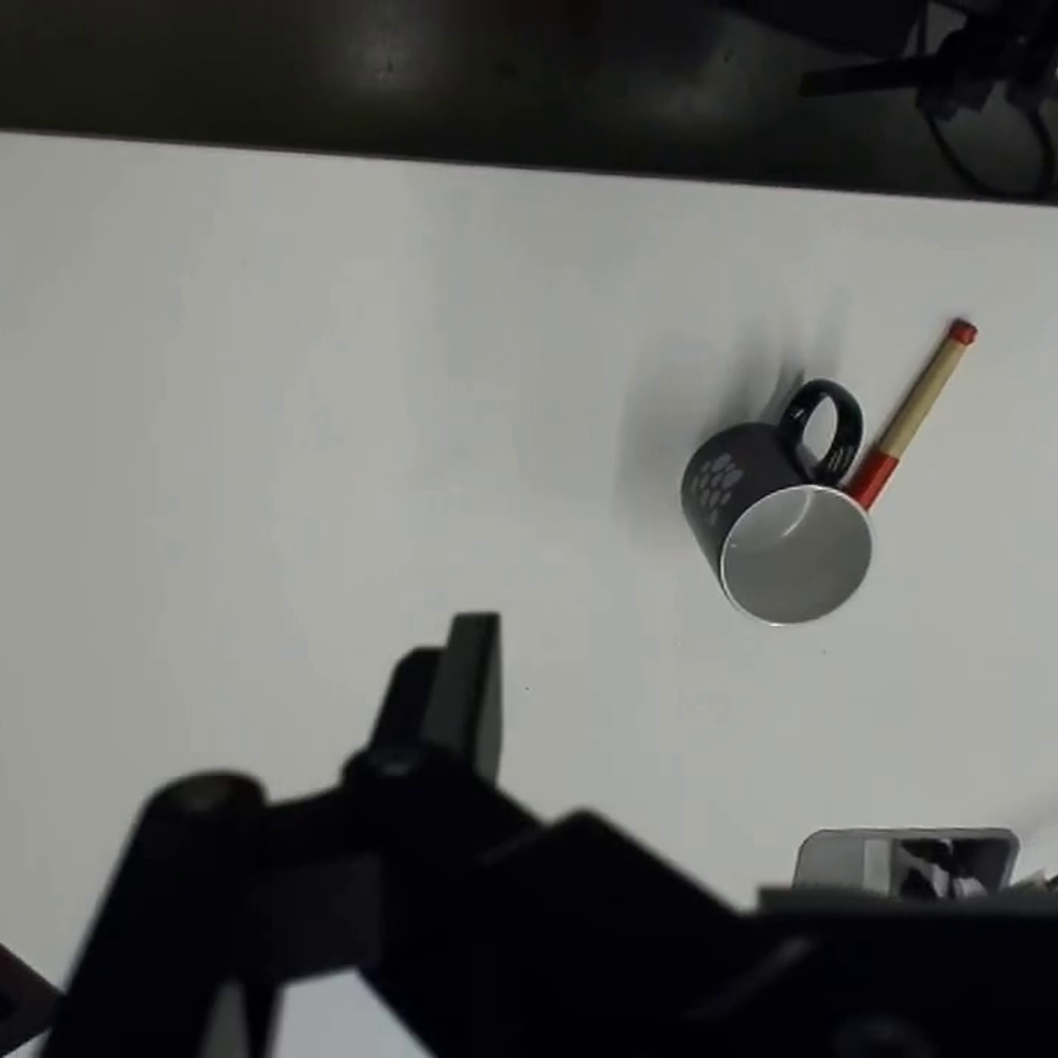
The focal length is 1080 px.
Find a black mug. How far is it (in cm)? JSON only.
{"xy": [782, 531], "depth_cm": 63.4}
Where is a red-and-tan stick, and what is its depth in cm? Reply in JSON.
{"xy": [886, 453], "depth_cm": 64.5}
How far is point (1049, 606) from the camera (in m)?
0.701
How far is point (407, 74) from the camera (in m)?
1.297
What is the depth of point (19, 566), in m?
0.625
